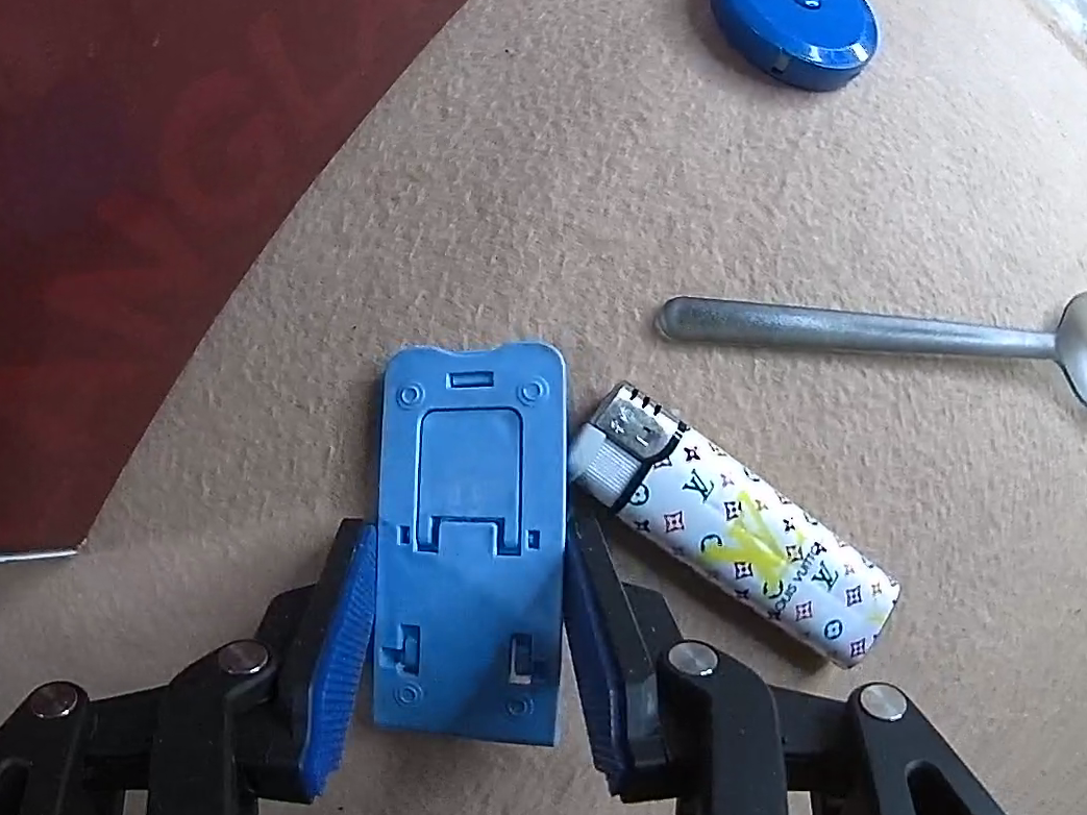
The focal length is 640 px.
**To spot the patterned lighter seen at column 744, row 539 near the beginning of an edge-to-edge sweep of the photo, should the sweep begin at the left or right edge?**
right

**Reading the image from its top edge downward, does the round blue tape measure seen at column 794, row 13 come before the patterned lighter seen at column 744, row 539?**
yes

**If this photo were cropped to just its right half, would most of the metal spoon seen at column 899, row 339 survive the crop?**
yes

